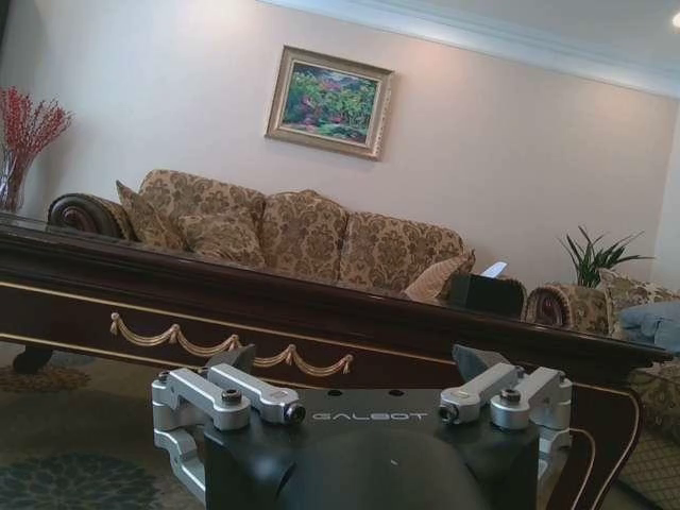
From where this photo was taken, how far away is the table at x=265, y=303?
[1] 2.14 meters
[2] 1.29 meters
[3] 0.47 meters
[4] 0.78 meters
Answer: 4
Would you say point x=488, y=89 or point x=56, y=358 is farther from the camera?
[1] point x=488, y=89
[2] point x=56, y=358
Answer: 1
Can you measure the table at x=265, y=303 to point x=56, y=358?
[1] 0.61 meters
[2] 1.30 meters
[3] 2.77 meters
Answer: 2
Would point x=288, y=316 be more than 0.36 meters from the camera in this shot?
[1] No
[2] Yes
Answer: 2
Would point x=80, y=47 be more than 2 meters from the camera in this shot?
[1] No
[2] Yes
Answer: 2
